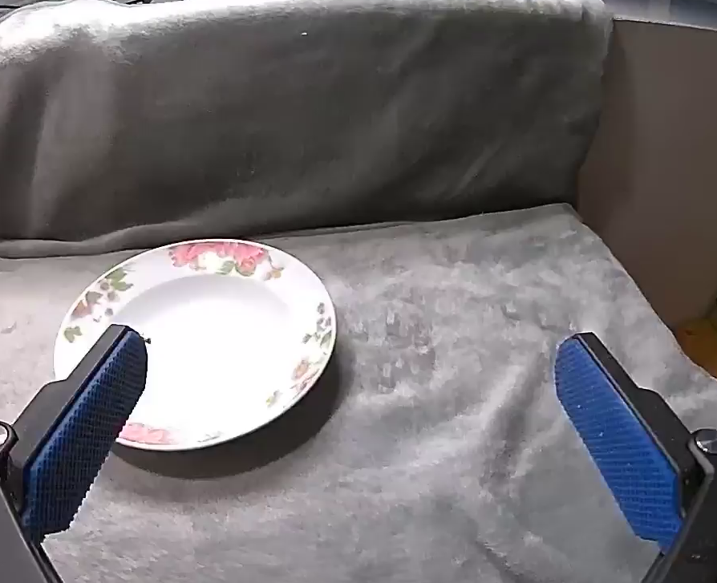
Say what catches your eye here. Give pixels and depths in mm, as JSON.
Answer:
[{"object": "blanket-covered ledge", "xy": [216, 111], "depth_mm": 345}]

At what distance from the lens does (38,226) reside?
0.391 metres

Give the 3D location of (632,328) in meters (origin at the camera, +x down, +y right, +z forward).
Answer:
(0.034, 0.192, 0.312)

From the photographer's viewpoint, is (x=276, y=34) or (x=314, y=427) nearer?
(x=314, y=427)

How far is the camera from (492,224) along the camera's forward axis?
0.417 meters

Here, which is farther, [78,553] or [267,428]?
[267,428]

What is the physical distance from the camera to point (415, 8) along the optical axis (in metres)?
0.319

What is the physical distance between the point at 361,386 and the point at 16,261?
0.336 metres

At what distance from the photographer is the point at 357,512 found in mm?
229

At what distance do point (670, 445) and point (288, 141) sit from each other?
35.4 cm

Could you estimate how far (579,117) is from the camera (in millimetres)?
386

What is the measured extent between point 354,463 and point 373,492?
0.021 m

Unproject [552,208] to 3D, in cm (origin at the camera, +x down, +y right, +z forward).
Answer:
(-7.2, 18.2, 43.1)

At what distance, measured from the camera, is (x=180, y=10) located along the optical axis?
304 millimetres

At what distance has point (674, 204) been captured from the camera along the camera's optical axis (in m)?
0.489

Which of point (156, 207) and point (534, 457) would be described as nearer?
point (534, 457)

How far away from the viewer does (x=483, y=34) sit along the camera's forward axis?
1.093 feet

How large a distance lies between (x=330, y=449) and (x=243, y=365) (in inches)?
3.20
